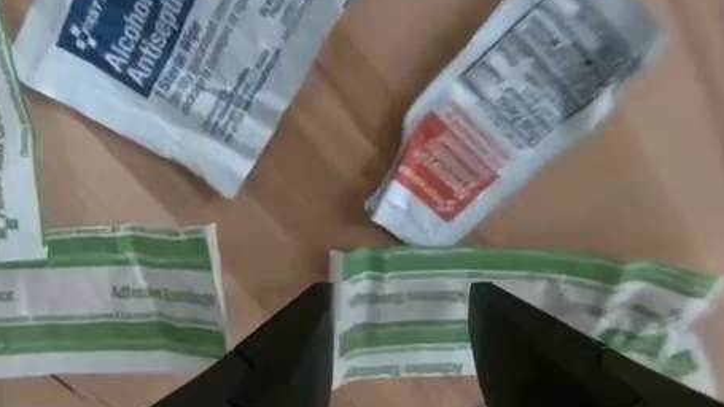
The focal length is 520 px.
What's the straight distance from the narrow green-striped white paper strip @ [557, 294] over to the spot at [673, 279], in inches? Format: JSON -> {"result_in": 1.1}
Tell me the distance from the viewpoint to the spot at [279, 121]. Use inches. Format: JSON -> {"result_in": 4.1}
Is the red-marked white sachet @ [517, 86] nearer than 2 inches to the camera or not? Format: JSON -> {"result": false}
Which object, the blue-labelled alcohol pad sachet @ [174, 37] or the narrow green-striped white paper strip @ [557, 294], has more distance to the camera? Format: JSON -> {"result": "narrow green-striped white paper strip"}
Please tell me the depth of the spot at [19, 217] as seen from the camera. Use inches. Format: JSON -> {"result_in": 4.3}
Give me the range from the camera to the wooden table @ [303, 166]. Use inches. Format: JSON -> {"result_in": 4.2}
